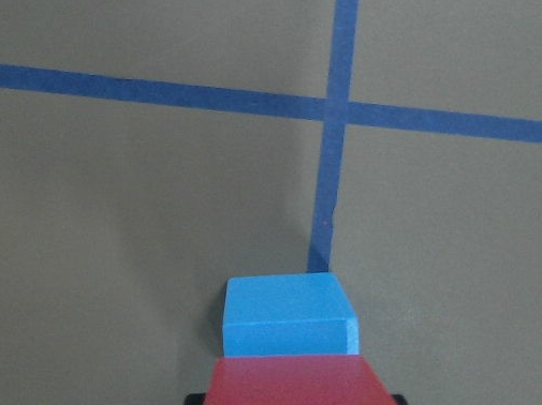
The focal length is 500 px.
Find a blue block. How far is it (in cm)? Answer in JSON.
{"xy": [282, 314], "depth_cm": 17.9}
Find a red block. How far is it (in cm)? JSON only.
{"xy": [306, 378], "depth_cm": 14.9}
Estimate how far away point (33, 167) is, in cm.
21.6
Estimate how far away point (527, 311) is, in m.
0.231
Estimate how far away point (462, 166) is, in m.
0.223
